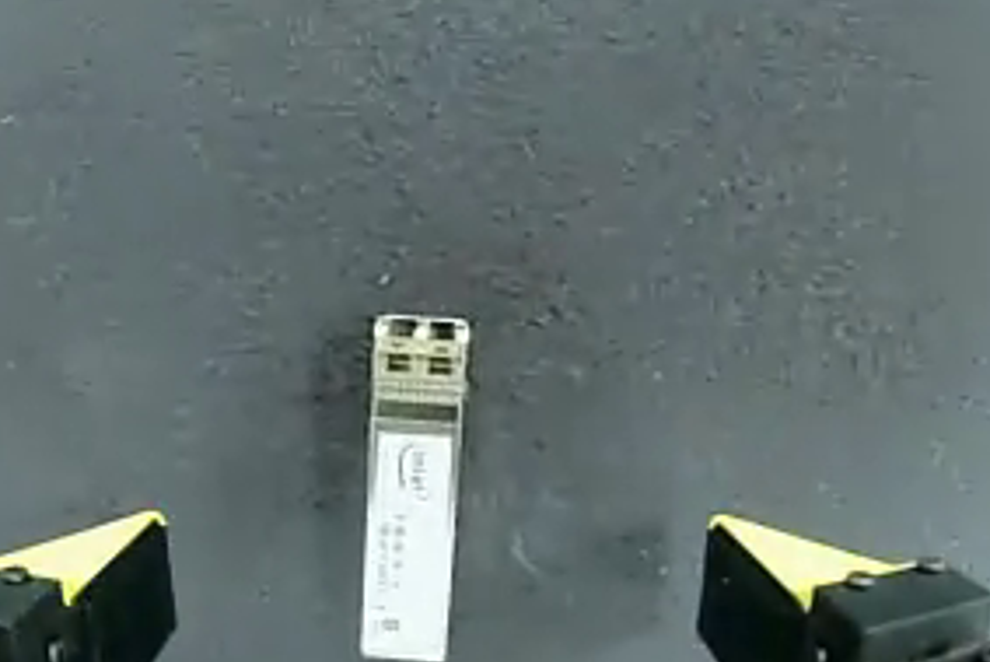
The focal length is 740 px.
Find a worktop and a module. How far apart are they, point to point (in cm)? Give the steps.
Worktop: pixel (680, 33), depth: about 11.7 cm
Module: pixel (411, 488), depth: about 10.6 cm
Difference in the image plane: about 8.6 cm
Depth difference = 11.7 - 10.6 = 1.1 cm
Straight-line distance = sqrt(difference in the image plane^2 + depth difference^2) = sqrt(8.6^2 + 1.1^2) = 8.7 cm
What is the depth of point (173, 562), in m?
0.113
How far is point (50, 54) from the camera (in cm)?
12.2
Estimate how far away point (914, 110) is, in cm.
11.4
